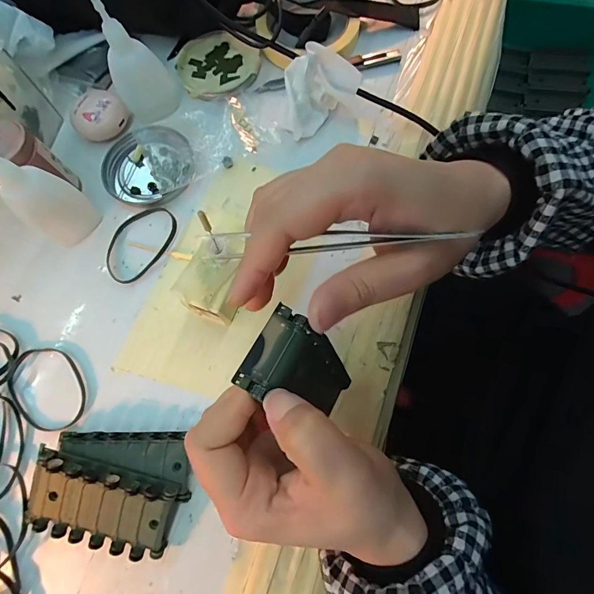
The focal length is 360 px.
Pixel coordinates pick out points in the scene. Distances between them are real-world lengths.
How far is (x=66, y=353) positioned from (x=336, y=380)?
0.680ft

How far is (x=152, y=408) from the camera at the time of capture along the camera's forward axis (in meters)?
0.265

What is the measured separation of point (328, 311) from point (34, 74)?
0.404 m

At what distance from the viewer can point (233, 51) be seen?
36.2cm

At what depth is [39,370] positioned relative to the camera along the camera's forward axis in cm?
28.3

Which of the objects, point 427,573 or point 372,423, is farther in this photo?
point 372,423

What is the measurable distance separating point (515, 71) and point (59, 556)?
82.8cm

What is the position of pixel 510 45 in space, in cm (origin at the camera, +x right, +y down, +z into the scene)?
(36.6, -43.1, 60.2)

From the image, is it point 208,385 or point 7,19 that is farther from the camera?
point 7,19

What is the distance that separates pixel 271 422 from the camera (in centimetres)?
15.2

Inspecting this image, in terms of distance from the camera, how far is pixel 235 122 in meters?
0.325

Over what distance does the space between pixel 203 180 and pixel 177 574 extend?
28.2 cm

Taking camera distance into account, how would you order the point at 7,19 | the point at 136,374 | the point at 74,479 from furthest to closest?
the point at 7,19 → the point at 136,374 → the point at 74,479

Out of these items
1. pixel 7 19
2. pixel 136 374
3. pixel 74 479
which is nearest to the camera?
pixel 74 479

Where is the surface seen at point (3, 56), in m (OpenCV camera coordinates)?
(-0.231, -0.190, 0.297)

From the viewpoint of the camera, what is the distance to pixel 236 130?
1.055 feet

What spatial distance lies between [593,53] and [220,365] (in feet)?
2.574

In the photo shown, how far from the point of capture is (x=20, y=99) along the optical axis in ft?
1.078

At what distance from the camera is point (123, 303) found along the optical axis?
0.963 ft

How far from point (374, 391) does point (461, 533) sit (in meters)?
0.094

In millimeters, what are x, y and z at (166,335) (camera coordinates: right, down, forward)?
(-99, 30, 282)

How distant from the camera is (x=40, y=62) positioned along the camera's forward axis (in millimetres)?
359

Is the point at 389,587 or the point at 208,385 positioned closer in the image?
the point at 389,587
